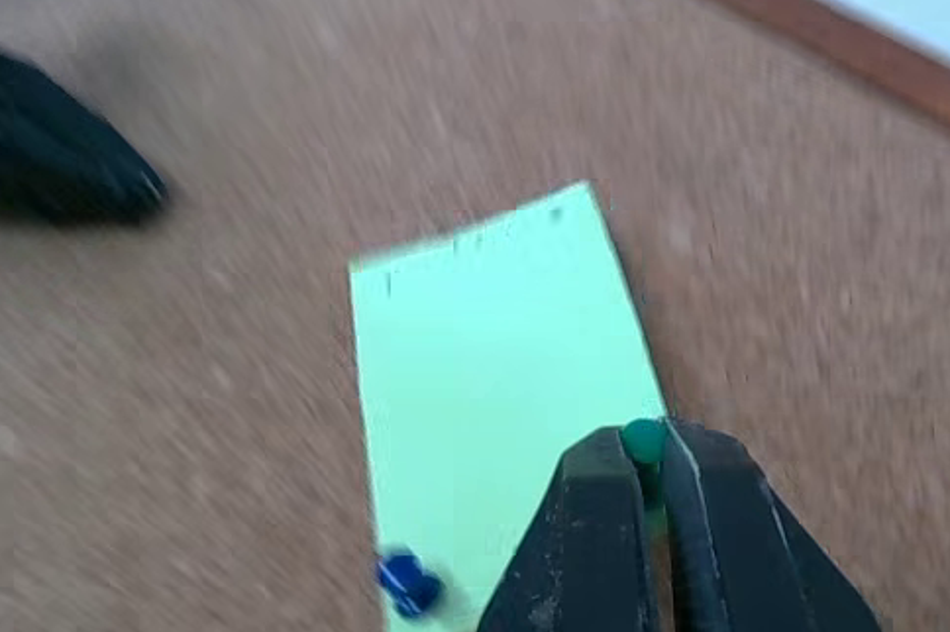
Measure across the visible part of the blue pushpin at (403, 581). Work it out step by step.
Physical size ≈ 1.2 cm
Edges: (379, 557), (432, 610)
Size in the image = √((432 - 379)² + (610 - 557)²) = 75 px
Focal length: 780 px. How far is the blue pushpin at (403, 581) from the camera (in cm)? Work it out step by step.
Distance from the camera = focal length · physical size / size in the image = 780 · 1.2 / 75 = 12.5 cm
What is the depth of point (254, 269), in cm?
16.4
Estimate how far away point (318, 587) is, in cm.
12.3
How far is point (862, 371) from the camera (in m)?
0.136
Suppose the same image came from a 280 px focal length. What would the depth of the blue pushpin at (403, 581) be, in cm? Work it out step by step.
Distance from the camera = focal length · physical size / size in the image = 280 · 1.2 / 75 = 4.5 cm
